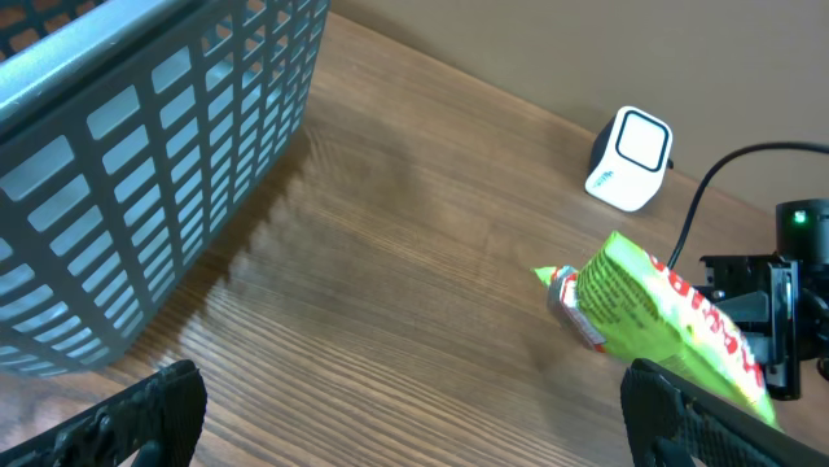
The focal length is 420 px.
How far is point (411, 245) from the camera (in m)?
0.470
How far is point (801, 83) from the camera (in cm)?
56.0
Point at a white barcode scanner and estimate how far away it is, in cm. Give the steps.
Location: (631, 147)
Edge pixels: (608, 203), (651, 115)
Apparent size = sqrt((651 - 608)^2 + (203 - 115)^2) = 98 px
Actual size: about 13.9 cm
Depth = focal length * actual size / apparent size = 420 * 13.9 / 98 = 59.6 cm
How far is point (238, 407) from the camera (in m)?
0.336
